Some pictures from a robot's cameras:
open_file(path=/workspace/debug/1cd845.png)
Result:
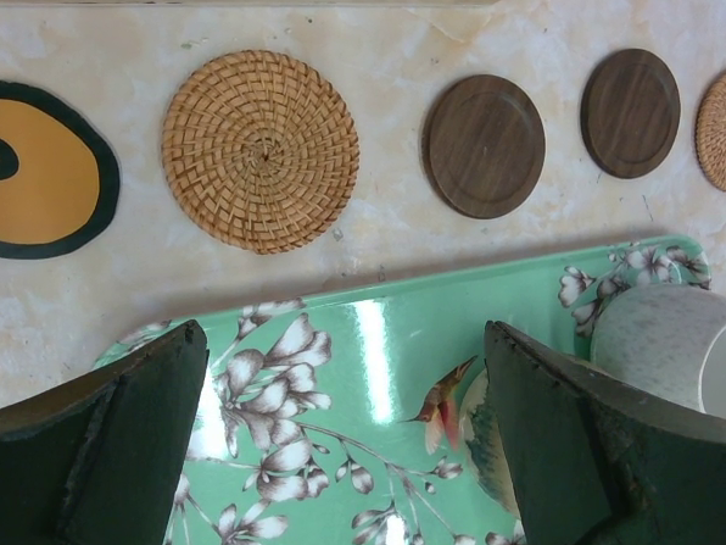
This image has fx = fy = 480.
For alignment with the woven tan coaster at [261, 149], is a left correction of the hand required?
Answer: yes
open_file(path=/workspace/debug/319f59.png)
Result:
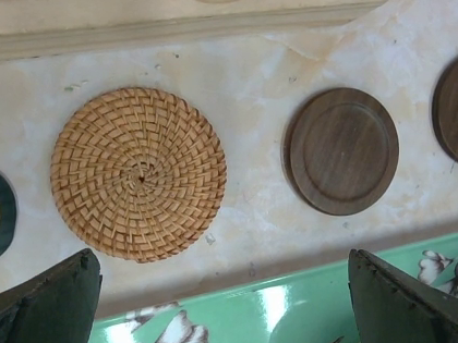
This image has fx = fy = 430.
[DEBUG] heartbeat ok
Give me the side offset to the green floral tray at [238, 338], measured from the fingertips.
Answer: 1.0 cm to the right
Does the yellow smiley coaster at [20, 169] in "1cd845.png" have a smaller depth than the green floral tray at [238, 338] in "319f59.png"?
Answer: yes
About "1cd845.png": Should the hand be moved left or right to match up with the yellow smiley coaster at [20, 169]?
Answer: left
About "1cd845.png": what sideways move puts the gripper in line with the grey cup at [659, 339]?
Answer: 19.3 cm to the right
